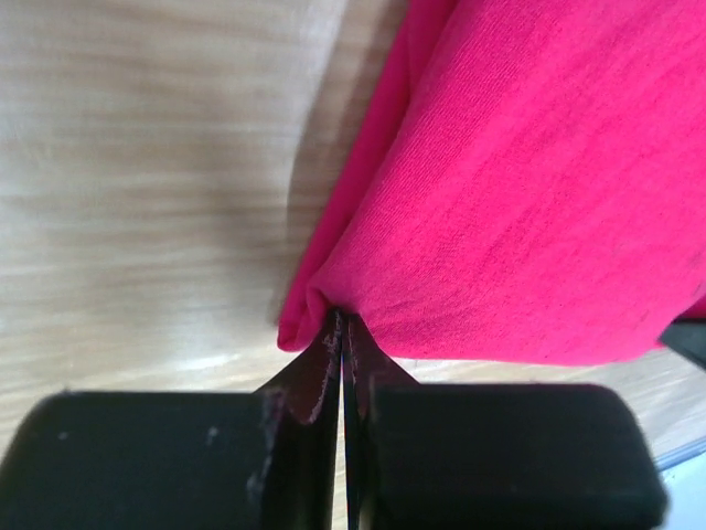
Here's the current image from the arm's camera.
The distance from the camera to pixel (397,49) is 4.0 in.
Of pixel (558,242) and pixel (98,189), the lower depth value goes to pixel (98,189).
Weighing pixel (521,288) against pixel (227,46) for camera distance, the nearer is pixel (227,46).
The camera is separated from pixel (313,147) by 4.4 in.
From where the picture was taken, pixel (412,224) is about 5.2 in away.
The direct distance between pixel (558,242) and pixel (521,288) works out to 0.9 in.
